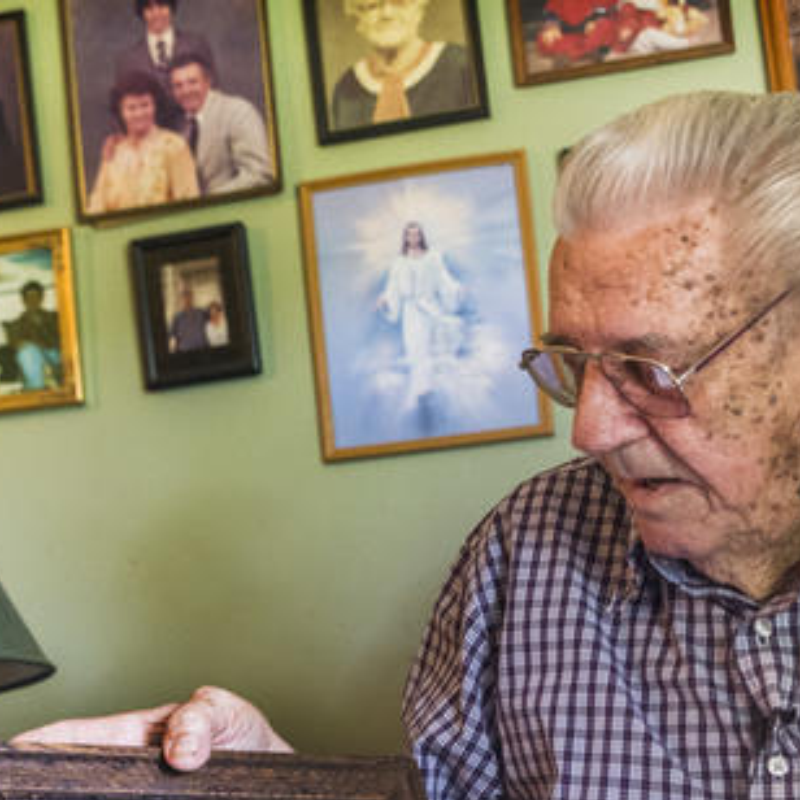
Q1. What does the eyeglasses measure lengthwise? Use feet. Answer in JSON.
A1. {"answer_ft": 0.6}

Q2. Work out how far the eyeglasses is from the camera's viewpoint. Use feet. Answer in JSON.
A2. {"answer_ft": 4.6}

